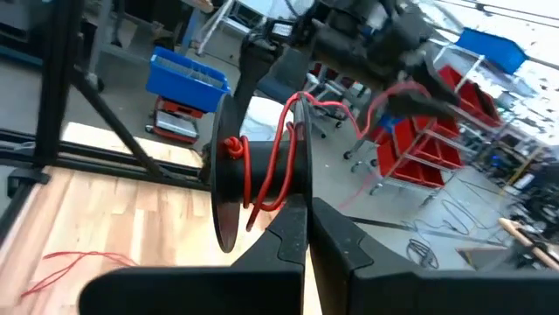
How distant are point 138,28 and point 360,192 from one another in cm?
296.1

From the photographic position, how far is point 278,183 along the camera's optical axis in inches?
5.05

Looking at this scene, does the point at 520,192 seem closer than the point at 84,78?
No

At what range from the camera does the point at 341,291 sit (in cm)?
6.4

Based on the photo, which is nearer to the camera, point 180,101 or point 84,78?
point 84,78

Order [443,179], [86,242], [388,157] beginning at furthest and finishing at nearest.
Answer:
[443,179] → [388,157] → [86,242]

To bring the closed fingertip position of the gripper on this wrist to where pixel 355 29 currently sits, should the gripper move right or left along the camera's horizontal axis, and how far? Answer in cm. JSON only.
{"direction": "right", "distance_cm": 9.0}

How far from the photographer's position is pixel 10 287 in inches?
16.06

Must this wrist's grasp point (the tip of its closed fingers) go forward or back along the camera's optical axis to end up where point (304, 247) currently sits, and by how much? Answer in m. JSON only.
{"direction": "back", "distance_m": 0.044}

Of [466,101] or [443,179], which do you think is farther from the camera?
[443,179]

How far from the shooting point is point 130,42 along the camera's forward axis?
257.2 cm

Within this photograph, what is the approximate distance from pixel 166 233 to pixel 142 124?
1.863 m

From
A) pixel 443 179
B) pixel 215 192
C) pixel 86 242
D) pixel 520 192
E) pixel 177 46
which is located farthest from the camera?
pixel 520 192

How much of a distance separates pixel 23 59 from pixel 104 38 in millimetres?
544

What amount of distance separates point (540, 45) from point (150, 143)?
522.1 centimetres

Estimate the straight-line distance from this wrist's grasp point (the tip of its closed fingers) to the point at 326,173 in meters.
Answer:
3.099

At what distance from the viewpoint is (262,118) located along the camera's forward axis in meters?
1.910

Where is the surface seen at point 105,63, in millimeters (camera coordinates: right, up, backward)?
(-1691, 918, -2692)

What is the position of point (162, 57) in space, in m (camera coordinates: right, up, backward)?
(-0.873, 0.750, -2.076)

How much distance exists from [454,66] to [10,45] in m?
3.936

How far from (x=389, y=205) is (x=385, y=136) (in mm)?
855

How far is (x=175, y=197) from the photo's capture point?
0.708 metres

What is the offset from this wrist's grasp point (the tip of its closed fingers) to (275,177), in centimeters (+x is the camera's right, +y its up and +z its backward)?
(-1.3, 1.0, -1.9)

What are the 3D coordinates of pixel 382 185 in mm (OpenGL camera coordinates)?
(1188, -306, -3314)

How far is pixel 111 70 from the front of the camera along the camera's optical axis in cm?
264.3

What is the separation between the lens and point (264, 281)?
0.034 metres

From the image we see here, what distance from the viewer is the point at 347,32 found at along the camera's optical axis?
15.07 inches
